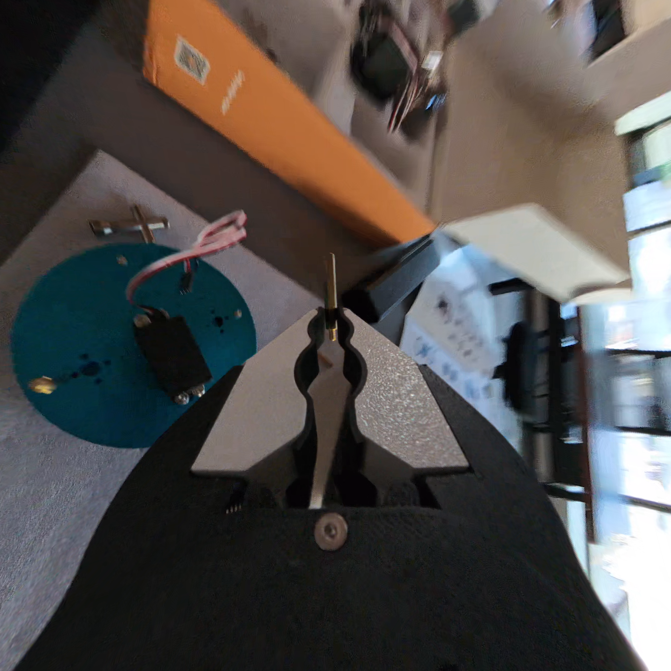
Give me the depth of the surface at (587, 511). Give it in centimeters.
It's 87.5 centimeters away.
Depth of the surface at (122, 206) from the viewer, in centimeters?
It's 19.8 centimeters away.
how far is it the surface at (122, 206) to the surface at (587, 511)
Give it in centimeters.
Best guess: 131.8 centimeters.
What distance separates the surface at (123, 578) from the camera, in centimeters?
Maybe 4.8 centimeters.
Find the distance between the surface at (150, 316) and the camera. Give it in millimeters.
166 millimeters from the camera.
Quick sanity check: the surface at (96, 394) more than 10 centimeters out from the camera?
Yes.
